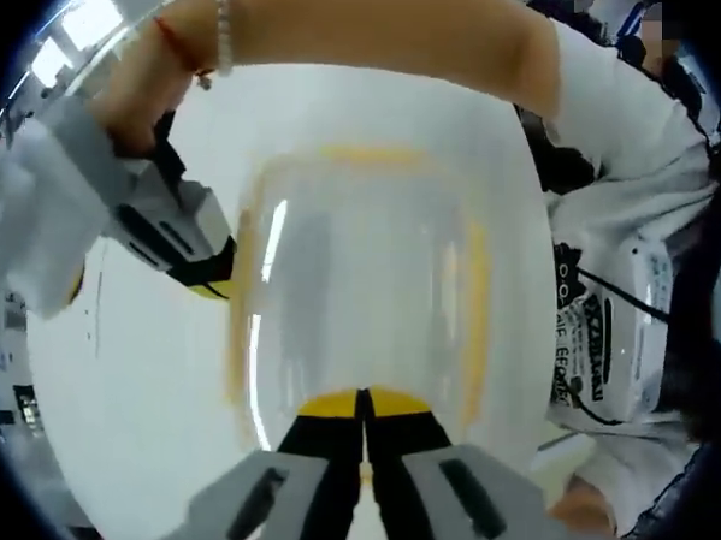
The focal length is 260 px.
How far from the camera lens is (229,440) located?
183 mm

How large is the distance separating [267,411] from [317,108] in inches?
12.57

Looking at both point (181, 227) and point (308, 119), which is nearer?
point (181, 227)

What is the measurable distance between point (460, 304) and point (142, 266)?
343 mm

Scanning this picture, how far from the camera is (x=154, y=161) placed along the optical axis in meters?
0.07

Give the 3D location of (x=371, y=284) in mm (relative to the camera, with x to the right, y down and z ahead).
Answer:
(9, 12, 211)

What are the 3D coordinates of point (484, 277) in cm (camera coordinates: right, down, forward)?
(11.3, 0.6, 21.2)

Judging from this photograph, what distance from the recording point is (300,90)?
255 millimetres

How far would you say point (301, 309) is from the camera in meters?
0.21

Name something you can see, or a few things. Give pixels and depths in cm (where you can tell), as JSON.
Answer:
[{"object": "bare forearm", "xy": [377, 37]}, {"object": "white worktop", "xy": [123, 393]}, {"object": "storage box", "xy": [365, 296], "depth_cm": 20.9}]

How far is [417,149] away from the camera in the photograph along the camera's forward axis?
0.24 meters

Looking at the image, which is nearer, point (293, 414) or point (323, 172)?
point (293, 414)

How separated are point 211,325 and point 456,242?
24.0 cm

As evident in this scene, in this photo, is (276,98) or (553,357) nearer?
(553,357)

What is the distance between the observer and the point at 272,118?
24.6cm

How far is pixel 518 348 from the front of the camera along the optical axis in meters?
0.20

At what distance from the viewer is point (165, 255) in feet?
0.40

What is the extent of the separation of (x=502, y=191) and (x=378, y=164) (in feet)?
0.44
